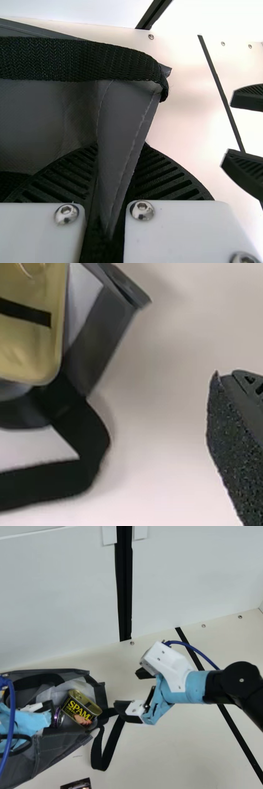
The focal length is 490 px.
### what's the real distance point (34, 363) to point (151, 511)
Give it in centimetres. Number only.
10.8

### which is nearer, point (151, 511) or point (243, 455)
point (243, 455)

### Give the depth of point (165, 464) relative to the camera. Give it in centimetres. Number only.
29.6

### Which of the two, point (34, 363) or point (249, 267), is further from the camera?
point (249, 267)

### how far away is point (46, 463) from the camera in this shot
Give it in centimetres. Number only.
29.7

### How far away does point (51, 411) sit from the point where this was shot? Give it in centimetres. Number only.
30.1

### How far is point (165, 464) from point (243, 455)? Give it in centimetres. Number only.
20.0

